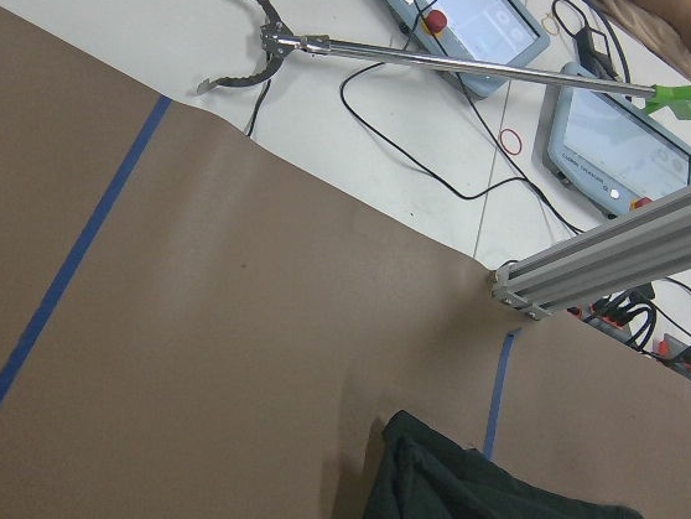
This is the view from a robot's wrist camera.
**Depth estimate for pixel (529, 361), please.**
about 23.4 inches

**Depth estimate for pixel (398, 341), please.**
about 21.0 inches

**Depth estimate for pixel (455, 247), please.**
about 29.2 inches

**Depth estimate for pixel (299, 53), please.**
about 28.7 inches

**Depth estimate for pixel (214, 191), please.**
about 19.6 inches

